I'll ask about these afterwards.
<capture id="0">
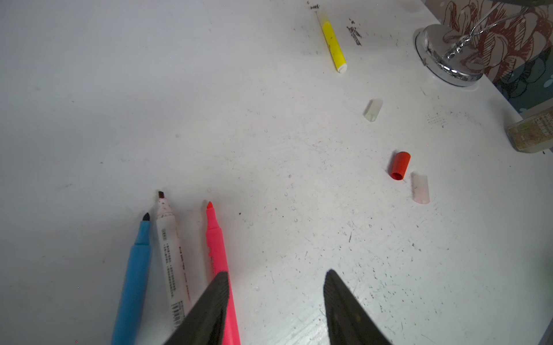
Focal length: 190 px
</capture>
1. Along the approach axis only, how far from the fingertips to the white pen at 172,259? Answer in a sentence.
I'd say 5.1 cm.
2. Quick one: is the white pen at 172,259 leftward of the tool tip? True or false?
true
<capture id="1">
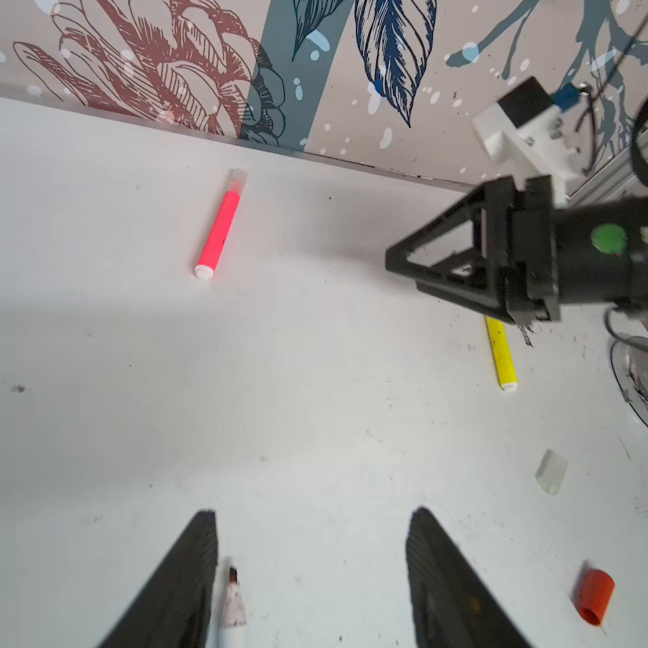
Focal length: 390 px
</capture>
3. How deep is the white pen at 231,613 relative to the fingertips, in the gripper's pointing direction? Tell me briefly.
Looks like 5.5 cm.
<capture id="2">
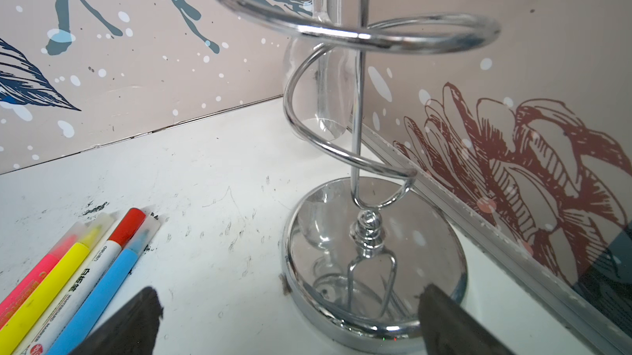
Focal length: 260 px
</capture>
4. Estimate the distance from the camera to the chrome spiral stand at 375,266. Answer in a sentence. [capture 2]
It's about 20.4 cm away.
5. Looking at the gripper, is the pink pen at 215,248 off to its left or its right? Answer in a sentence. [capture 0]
I'm going with left.
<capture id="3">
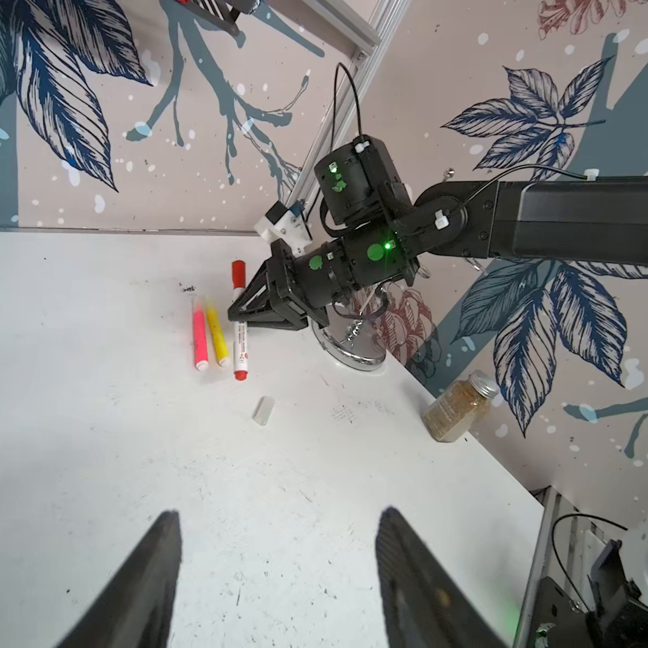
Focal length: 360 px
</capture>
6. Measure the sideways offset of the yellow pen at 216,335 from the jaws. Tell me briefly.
8.3 cm to the left, approximately.
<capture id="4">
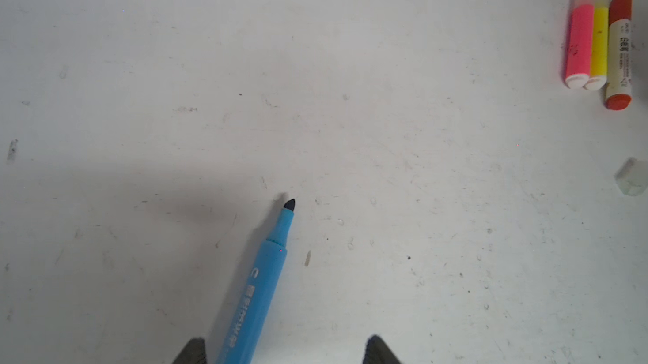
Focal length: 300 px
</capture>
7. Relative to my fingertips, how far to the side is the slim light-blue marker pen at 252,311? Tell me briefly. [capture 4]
1.5 cm to the left, more or less.
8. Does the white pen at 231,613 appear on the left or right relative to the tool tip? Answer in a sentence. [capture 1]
That's left.
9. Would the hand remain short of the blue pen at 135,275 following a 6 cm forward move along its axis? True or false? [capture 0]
false
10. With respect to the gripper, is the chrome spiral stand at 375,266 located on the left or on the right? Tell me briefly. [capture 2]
Right, no doubt.
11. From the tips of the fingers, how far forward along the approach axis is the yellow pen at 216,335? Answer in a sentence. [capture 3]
The yellow pen at 216,335 is 37.8 cm ahead.
